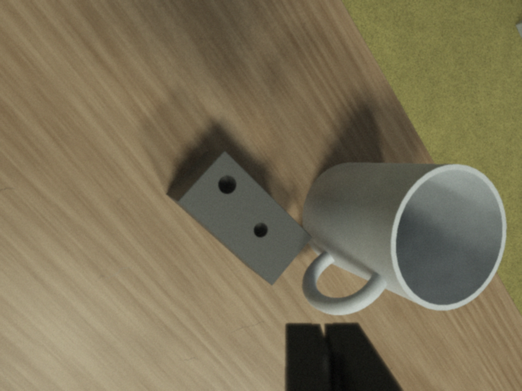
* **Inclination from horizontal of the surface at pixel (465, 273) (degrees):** 90°
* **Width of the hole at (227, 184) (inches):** 0.4 inches
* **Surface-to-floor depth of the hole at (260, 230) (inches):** 0.4 inches
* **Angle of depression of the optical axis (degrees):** 69°
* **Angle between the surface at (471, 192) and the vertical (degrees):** 0°
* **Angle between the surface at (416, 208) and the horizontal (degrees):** 90°
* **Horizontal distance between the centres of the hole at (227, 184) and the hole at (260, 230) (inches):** 1.4 inches
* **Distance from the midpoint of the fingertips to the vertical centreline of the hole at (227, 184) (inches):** 1.6 inches
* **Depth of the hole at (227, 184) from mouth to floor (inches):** 0.6 inches
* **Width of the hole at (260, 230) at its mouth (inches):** 0.4 inches
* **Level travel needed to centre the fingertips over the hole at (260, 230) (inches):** 1.4 inches
